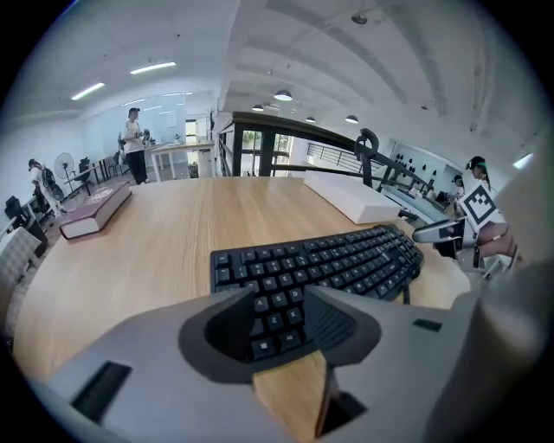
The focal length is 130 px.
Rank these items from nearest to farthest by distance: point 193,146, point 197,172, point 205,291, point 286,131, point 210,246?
point 205,291, point 210,246, point 286,131, point 193,146, point 197,172

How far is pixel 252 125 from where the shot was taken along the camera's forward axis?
48.6 cm

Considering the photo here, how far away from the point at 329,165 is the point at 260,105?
484.2 centimetres

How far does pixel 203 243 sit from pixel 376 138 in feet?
2.682

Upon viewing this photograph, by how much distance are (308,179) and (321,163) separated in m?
8.141

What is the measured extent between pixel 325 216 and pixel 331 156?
26.128ft

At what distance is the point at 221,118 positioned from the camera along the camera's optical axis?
5293 mm

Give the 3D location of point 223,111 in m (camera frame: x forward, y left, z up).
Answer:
(5.065, 2.670, 5.544)

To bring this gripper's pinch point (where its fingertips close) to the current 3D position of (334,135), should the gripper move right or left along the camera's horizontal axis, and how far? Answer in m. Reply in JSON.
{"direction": "right", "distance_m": 0.336}

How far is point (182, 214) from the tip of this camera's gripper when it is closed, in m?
0.279

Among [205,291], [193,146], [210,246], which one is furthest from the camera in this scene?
[193,146]

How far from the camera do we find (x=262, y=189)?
0.433m

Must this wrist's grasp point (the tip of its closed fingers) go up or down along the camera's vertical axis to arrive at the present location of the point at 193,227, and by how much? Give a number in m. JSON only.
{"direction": "up", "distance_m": 0.041}

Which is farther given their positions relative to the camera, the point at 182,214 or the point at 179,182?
the point at 179,182

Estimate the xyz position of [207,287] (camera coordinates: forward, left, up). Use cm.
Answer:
(14.5, 9.0, -8.5)

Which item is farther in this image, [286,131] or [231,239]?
[286,131]

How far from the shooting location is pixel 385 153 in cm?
427.1

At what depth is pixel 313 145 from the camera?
755.5cm

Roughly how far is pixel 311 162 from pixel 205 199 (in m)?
9.090

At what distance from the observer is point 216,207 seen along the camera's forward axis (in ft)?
0.989

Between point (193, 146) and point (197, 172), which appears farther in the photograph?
point (197, 172)

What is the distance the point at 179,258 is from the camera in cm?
17.1

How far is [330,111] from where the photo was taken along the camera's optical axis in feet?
17.771

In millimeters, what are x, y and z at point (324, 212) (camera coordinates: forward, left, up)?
(353, -132, 26)

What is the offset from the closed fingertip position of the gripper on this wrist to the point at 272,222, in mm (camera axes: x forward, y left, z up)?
(171, 19, 51)

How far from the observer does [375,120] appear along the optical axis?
395.3 cm

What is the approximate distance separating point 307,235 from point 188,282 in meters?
0.221
